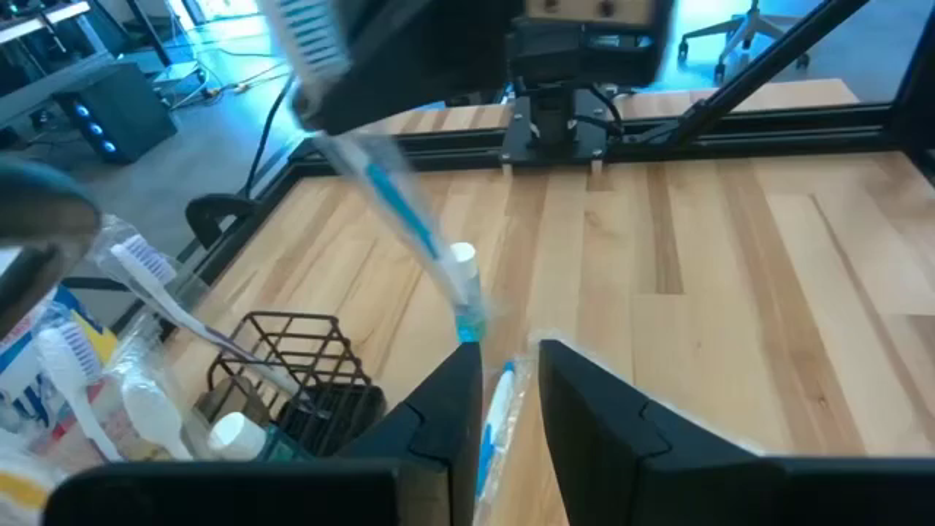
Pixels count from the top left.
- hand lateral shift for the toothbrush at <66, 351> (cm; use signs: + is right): -18.8
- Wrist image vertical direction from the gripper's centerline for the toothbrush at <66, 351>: down
